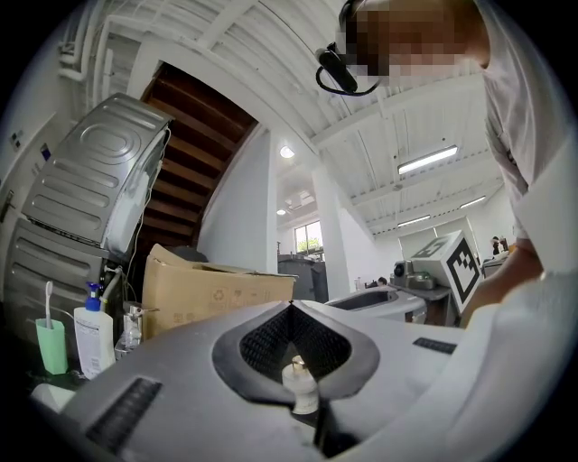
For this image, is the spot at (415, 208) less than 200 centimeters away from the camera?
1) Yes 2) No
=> 2
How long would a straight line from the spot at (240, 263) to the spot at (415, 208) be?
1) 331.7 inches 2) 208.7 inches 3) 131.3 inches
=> 2
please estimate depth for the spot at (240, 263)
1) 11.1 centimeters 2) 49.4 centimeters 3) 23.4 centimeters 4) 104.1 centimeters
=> 4
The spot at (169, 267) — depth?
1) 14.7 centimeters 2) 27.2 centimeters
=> 2
